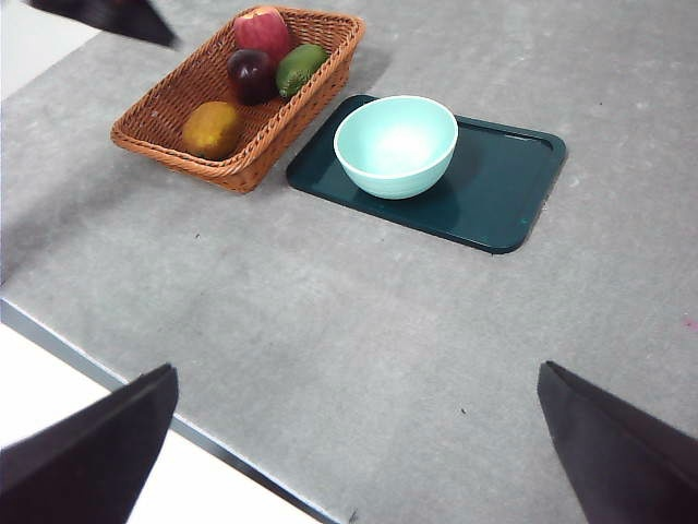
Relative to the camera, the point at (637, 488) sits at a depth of 8.6 cm.
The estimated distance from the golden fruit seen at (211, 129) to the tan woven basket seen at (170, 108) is 10.3 cm.
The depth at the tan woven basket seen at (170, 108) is 59.1 cm.
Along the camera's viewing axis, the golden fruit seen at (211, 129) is 52.6 cm out.
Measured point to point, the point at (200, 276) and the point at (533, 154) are 35.8 cm apart.
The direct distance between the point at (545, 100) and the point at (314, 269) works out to 32.9 cm.
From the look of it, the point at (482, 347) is 39.4 cm from the camera.
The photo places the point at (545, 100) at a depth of 55.8 cm.
